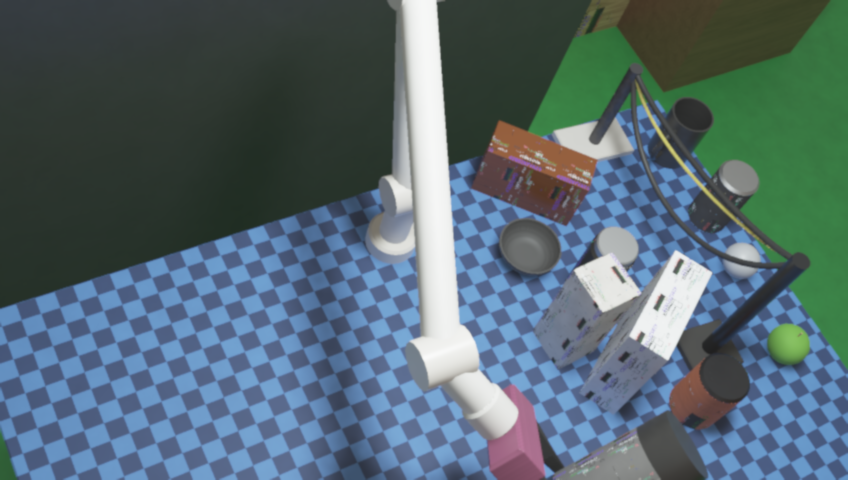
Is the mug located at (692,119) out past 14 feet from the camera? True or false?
False.
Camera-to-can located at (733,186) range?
5.1 feet.
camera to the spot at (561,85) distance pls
9.9 feet.
